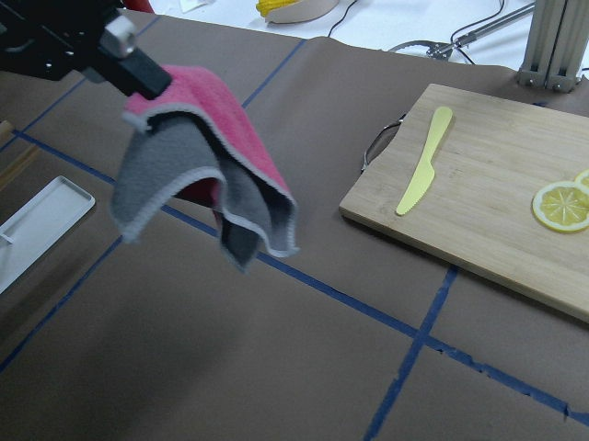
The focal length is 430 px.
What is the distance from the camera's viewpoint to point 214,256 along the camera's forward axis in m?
0.524

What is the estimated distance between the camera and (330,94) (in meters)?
0.653

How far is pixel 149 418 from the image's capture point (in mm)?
424

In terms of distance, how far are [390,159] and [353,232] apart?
108 millimetres

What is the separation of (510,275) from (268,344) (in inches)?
9.76

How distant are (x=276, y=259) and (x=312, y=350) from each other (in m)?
0.119

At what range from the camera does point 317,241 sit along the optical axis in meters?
0.501

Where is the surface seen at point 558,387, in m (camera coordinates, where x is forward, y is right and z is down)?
(0.355, 0.220, 0.141)

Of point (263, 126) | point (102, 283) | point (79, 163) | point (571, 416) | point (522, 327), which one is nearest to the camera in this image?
point (571, 416)

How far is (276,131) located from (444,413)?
42.9 cm

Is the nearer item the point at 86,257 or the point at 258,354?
the point at 258,354

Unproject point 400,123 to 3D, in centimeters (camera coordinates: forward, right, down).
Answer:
(57.6, 14.2, -12.9)

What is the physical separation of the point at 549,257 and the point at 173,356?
395 millimetres

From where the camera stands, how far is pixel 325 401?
394 mm

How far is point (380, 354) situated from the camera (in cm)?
40.7

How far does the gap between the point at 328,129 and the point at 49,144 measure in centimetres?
51.1

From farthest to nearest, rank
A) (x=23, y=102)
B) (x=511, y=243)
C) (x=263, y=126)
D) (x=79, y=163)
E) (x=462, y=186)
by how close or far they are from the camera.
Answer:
(x=23, y=102)
(x=79, y=163)
(x=263, y=126)
(x=462, y=186)
(x=511, y=243)

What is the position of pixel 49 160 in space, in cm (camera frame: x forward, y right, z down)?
(73.2, -42.4, -10.1)

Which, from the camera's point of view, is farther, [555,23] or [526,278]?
[555,23]

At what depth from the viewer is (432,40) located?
773 mm

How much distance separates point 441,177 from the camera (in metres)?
0.493

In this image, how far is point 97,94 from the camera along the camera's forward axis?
825 mm

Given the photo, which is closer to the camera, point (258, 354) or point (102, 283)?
point (258, 354)
